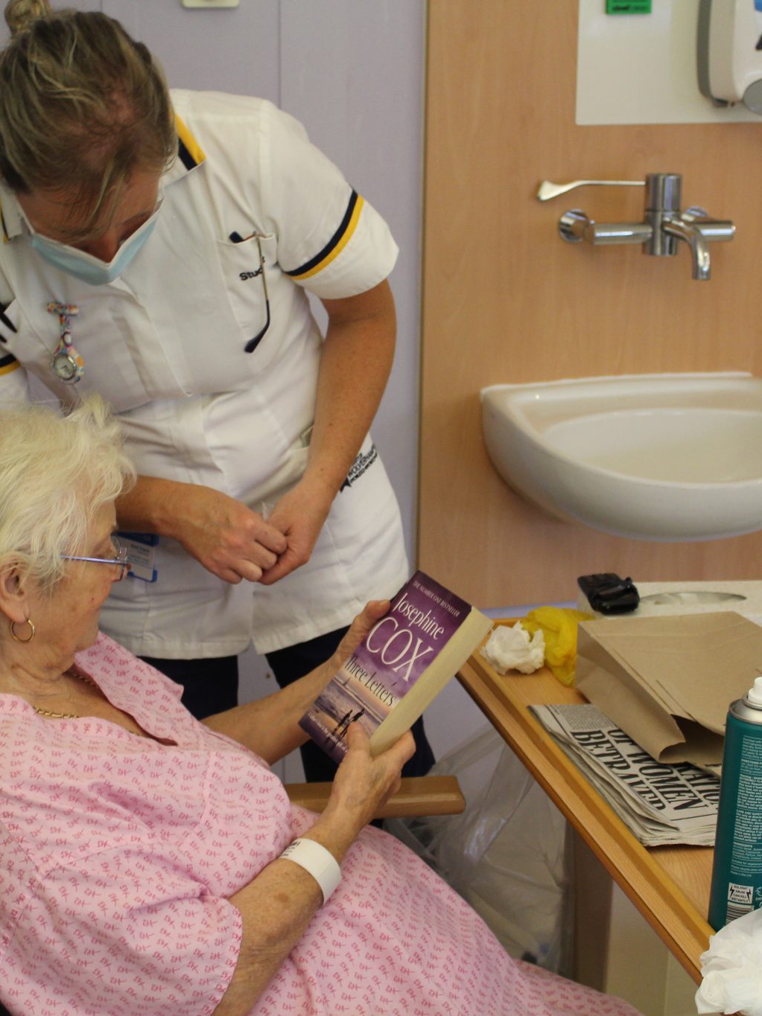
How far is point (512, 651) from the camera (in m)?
1.585
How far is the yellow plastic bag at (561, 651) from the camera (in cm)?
158.4
